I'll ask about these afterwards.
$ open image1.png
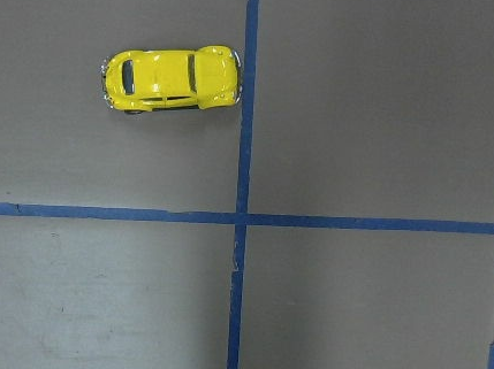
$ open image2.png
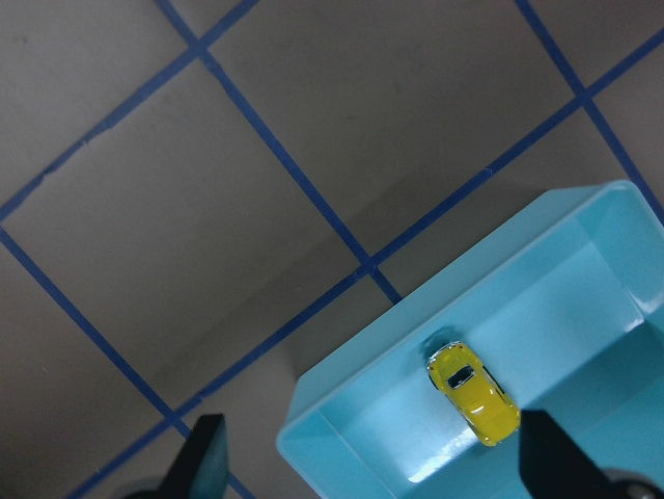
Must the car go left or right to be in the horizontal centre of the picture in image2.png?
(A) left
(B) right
A
